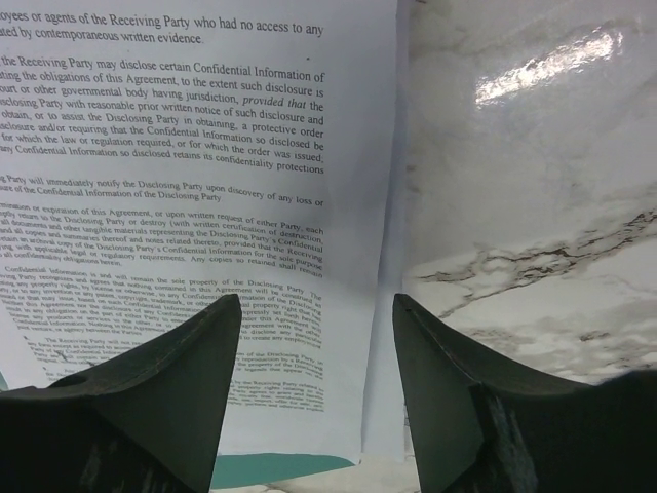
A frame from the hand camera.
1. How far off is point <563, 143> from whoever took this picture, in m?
0.123 m
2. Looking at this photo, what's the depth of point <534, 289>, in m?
0.159 m
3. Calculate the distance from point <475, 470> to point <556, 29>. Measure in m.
0.108 m
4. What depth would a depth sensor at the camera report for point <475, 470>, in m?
0.068 m
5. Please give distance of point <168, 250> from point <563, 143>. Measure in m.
0.154 m
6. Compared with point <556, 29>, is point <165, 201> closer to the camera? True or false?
False
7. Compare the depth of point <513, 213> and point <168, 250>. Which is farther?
Point <168, 250>
